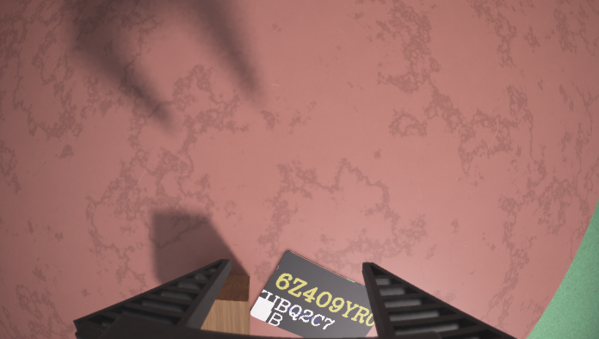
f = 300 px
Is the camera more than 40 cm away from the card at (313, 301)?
no
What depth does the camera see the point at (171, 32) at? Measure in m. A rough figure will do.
0.17 m
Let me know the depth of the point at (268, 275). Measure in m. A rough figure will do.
0.18 m
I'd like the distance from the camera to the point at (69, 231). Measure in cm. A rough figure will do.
16 cm
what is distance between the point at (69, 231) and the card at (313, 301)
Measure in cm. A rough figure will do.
18 cm
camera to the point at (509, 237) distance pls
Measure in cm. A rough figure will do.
21 cm
